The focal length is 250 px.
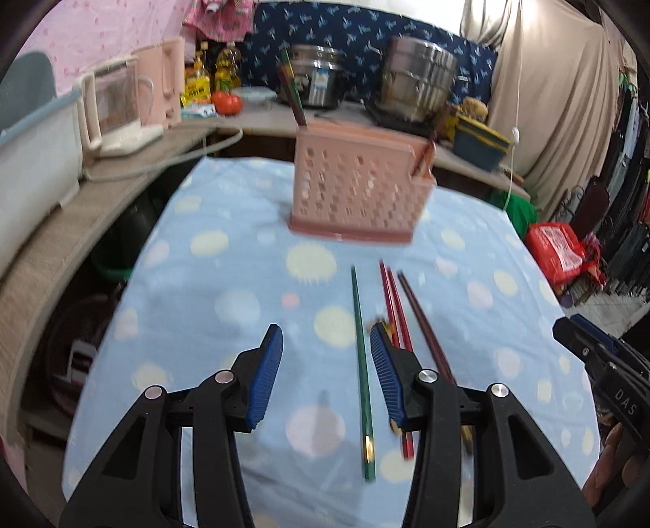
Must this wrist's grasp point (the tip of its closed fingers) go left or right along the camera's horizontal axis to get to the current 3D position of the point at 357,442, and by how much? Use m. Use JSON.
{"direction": "right", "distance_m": 0.027}

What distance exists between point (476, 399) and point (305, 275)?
0.241m

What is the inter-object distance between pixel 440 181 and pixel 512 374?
2.421ft

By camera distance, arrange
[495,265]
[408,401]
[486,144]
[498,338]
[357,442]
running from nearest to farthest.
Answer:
[408,401] → [357,442] → [498,338] → [495,265] → [486,144]

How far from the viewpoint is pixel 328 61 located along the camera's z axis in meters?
0.684

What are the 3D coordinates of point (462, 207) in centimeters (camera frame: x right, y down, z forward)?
(30.8, -12.6, 49.0)

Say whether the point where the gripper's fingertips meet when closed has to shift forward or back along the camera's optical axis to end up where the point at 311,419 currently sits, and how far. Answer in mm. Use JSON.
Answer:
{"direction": "forward", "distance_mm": 49}

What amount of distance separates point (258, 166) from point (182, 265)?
0.286m

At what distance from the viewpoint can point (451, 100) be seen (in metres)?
0.875

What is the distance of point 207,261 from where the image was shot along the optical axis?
0.933 feet

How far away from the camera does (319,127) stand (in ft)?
0.951

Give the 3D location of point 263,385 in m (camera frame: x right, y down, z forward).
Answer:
(-0.023, 0.044, 0.082)

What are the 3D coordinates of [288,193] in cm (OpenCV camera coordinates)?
(-6.2, -11.9, 41.2)

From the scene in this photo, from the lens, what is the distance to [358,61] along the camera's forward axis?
0.862 metres

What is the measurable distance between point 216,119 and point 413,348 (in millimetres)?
678

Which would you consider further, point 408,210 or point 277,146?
point 277,146

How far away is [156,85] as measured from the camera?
37.1 centimetres

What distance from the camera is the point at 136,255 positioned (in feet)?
1.525

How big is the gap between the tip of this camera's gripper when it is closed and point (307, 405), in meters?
0.104

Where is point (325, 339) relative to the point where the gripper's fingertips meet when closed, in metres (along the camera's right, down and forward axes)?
(0.001, 0.039, 0.106)

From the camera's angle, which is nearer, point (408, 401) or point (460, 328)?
point (408, 401)

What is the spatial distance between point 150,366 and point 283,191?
0.338 m

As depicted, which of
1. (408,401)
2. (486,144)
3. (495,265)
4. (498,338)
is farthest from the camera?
(486,144)

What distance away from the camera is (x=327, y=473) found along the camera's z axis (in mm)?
146

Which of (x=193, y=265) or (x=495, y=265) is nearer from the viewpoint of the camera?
(x=193, y=265)

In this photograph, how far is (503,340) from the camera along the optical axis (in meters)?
0.253

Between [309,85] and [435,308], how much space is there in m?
0.836
